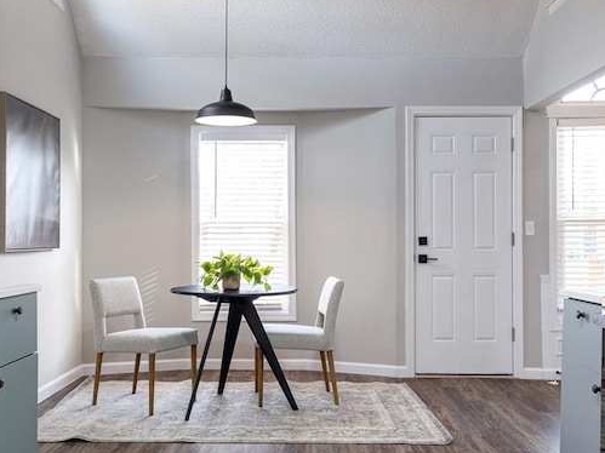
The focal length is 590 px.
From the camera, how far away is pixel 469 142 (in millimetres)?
4824

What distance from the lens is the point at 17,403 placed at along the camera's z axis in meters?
2.37

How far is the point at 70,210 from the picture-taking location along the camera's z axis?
456cm

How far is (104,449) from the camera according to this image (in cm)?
306

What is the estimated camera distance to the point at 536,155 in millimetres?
4814

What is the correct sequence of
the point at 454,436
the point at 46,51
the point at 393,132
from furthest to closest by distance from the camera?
the point at 393,132 > the point at 46,51 > the point at 454,436

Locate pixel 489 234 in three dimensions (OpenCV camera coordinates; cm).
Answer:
(151, 6, 480)

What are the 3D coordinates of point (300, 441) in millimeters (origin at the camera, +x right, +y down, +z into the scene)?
(-14, 1171, 3182)

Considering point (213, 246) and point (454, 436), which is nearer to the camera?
point (454, 436)

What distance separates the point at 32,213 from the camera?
3.75 m

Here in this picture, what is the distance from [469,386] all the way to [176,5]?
3.65m

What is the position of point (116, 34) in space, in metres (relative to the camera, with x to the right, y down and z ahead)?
(-1.48, -1.53, 4.65)

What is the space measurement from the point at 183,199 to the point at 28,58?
1.66m

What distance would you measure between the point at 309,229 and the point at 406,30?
5.81 feet

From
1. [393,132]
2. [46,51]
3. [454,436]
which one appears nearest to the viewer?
[454,436]

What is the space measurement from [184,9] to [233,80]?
0.67 m

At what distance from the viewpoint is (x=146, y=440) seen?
3.18 meters

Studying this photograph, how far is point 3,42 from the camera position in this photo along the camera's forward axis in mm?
3473

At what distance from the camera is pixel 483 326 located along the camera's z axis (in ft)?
15.7

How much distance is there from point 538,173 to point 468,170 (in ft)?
1.85

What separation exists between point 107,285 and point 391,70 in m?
2.80

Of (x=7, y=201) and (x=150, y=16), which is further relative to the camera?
(x=150, y=16)
